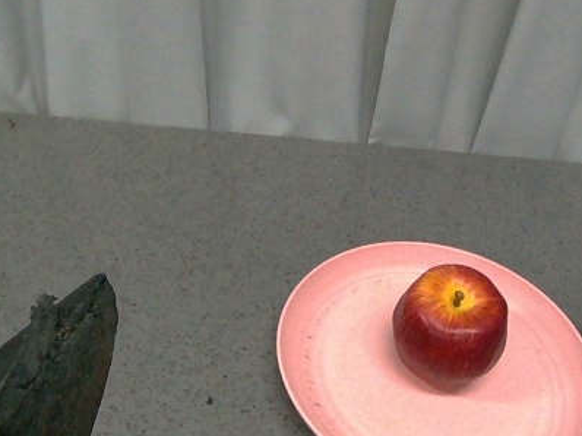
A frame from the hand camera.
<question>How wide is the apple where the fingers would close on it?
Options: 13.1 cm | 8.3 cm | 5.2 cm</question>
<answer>8.3 cm</answer>
